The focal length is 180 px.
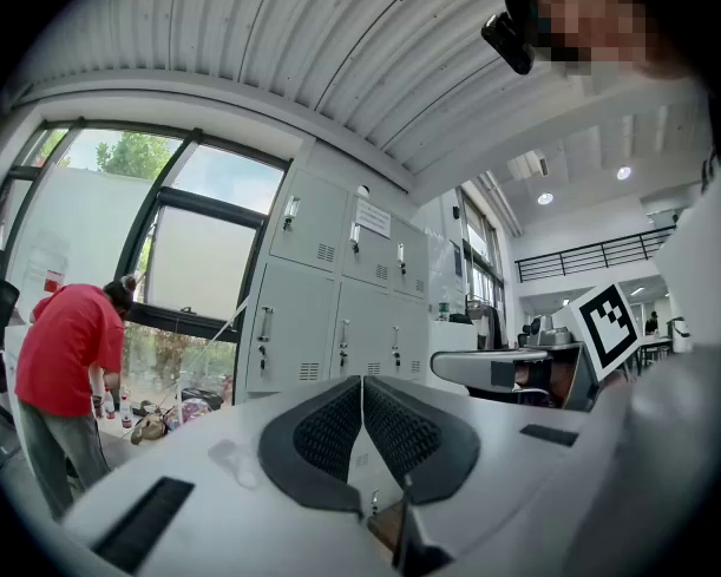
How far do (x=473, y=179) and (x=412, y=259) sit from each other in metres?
4.712

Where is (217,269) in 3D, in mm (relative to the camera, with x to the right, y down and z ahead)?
(-1047, -140, 1093)

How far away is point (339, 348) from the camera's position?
25.87 inches

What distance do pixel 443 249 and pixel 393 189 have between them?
3.142ft

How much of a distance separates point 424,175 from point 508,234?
6.251 meters

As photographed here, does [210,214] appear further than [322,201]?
Yes

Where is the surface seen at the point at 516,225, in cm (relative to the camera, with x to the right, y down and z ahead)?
(574.5, -230.8, 516.8)

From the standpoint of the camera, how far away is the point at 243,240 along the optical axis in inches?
46.96

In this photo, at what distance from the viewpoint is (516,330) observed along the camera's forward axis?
448.2cm

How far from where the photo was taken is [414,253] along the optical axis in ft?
3.340

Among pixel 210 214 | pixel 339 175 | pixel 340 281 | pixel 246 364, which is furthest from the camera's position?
pixel 339 175

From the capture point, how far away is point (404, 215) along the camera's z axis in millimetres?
1806

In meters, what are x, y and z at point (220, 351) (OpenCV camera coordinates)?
(-0.971, 0.435, 1.002)

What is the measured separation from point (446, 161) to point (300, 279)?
1.834m

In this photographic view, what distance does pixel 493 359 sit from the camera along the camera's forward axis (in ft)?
0.395

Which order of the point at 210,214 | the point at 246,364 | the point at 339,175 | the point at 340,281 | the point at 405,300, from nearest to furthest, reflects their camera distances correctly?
1. the point at 246,364
2. the point at 340,281
3. the point at 405,300
4. the point at 210,214
5. the point at 339,175

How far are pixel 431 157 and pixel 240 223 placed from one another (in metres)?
1.911

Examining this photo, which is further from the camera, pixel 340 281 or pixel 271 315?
pixel 340 281

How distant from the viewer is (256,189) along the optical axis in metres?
1.262

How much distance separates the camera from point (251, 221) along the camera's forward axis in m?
1.151

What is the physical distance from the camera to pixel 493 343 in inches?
85.29

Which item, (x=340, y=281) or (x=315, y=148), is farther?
(x=315, y=148)

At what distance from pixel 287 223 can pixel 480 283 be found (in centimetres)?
445.0
